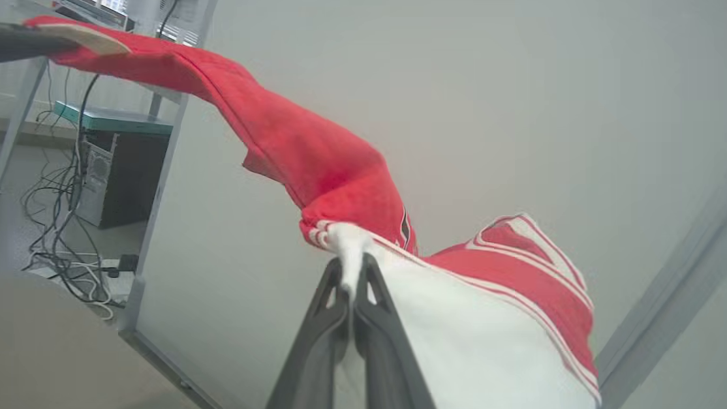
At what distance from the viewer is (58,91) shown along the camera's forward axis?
2020 mm

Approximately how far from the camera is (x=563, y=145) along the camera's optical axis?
435mm

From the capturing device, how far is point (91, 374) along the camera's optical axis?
425mm

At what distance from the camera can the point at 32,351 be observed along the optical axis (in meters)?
0.413

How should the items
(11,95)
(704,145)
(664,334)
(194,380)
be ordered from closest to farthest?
(704,145) < (664,334) < (194,380) < (11,95)

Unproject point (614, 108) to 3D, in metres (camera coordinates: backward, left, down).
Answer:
(-0.413, -0.307, -0.117)

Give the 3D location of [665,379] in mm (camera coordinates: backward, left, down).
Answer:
(-435, -430, 247)

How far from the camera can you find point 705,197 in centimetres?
38.6

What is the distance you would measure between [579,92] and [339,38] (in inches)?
14.43

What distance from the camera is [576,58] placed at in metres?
0.429

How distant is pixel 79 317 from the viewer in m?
0.525

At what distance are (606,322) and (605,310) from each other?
19 mm

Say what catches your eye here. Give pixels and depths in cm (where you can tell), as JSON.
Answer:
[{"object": "computer tower", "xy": [120, 177], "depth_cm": 142.3}, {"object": "garment", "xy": [322, 165]}]

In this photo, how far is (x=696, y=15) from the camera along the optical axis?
0.387 m

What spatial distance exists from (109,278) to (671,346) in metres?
1.601

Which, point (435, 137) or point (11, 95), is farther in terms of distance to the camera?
point (11, 95)

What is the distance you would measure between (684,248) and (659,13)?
11.36 inches

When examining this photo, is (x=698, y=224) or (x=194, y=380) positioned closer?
(x=698, y=224)
